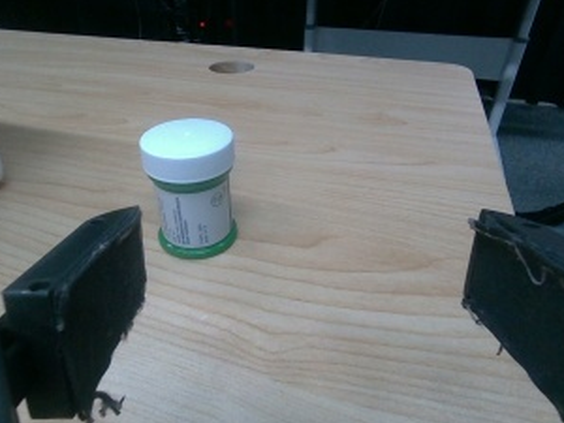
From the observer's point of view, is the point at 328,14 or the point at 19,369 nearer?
the point at 19,369

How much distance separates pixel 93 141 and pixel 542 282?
0.291 m

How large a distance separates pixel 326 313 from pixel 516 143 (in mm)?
1648

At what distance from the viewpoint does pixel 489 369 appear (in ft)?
0.484

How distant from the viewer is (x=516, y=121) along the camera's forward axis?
172.1cm

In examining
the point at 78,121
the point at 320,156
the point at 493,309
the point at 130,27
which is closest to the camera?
the point at 493,309

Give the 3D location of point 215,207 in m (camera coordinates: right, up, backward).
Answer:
(-0.030, 0.002, -0.183)

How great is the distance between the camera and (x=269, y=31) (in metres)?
1.606

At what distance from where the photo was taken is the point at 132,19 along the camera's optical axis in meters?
1.478

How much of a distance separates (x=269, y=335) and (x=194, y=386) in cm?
3.4

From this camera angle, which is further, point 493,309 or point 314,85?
point 314,85

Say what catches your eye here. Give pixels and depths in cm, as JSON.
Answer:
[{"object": "jar", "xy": [187, 188], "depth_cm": 17.0}]

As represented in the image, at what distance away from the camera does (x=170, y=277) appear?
18.1 cm

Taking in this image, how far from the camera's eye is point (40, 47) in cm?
50.8

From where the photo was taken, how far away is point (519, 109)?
1822 mm

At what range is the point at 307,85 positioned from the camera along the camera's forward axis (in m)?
0.396

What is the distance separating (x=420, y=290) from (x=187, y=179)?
0.110 meters

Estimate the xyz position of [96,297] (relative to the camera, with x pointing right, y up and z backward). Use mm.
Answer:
(-32, -15, -70)
